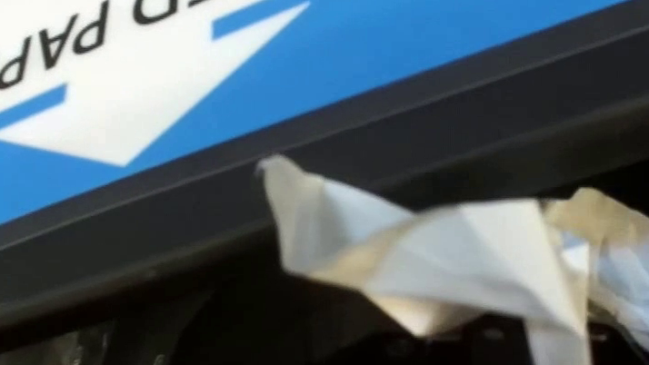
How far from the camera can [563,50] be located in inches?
4.77

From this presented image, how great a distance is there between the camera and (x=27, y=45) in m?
0.203

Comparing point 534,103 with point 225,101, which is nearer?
point 534,103

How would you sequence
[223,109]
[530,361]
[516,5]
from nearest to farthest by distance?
1. [530,361]
2. [516,5]
3. [223,109]

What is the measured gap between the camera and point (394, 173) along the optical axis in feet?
0.414

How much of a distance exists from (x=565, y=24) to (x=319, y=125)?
0.171 feet

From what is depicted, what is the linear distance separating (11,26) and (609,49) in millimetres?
174

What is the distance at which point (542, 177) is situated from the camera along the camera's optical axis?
4.88 inches

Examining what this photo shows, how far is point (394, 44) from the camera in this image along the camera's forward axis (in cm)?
14.0

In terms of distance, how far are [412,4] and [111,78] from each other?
0.267ft

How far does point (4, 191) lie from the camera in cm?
17.6

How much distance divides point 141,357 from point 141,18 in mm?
210

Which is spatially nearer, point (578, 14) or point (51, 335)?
point (578, 14)

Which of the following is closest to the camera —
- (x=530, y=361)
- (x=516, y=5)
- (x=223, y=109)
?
(x=530, y=361)

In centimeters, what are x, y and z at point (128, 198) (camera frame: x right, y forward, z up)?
(-4.4, 15.5, -0.4)

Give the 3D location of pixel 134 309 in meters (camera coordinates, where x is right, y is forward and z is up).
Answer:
(-0.045, 0.161, -0.030)

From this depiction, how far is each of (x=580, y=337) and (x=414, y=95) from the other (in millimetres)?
55

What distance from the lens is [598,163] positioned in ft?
0.396

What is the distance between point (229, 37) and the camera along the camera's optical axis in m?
0.164

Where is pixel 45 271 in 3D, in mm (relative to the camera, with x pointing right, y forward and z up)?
(-63, 158, -20)

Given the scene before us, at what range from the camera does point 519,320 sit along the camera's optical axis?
121 mm

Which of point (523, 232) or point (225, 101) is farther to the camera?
point (225, 101)

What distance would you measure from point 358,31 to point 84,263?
7.9 centimetres
